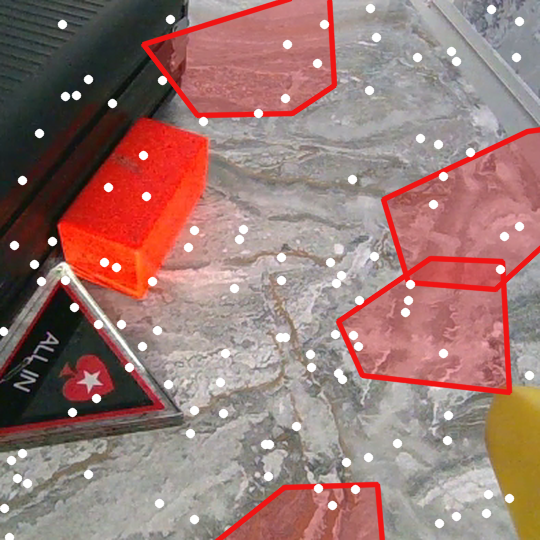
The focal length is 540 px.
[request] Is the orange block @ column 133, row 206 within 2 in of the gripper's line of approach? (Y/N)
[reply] Y.
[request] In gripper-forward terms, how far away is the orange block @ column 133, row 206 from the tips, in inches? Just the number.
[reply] 3.6
